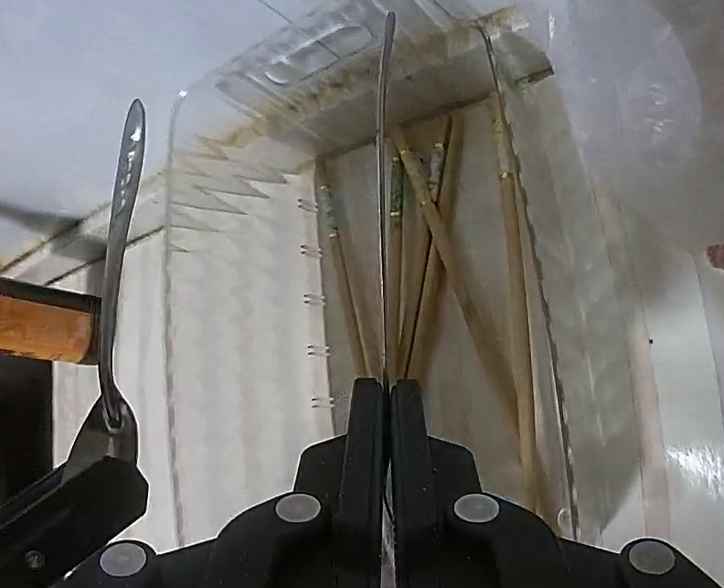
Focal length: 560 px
I need to know: is the surface at (654, 134) nearer the camera than the surface at (137, 286) is? (Y/N)
Y

Compare the depth of the surface at (320, 212) and the surface at (90, 510). Which is farther?
the surface at (320, 212)

Is the surface at (177, 500) more than 20 cm from where the picture was taken? (Y/N)
Y

How far is the surface at (21, 546) from me, looking through this camera? [centimetres]
~10.4 cm

Give me the depth of the surface at (611, 565). [centimetres]
~6.9 cm

